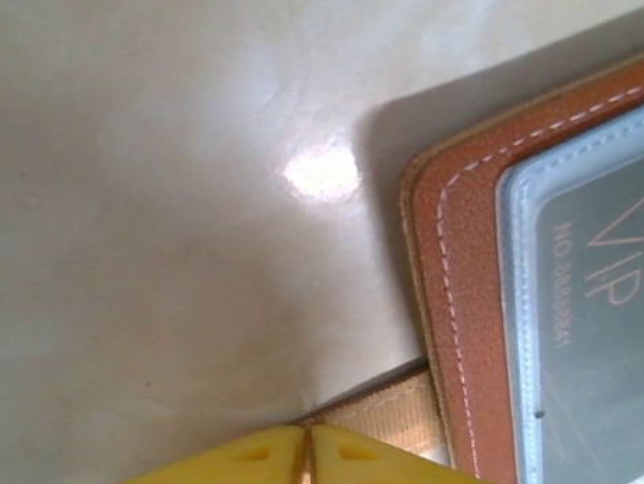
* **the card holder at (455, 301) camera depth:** 7.7cm.
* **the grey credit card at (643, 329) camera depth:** 9.2cm.
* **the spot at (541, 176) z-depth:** 6.9cm.
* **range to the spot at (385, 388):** 9.1cm.
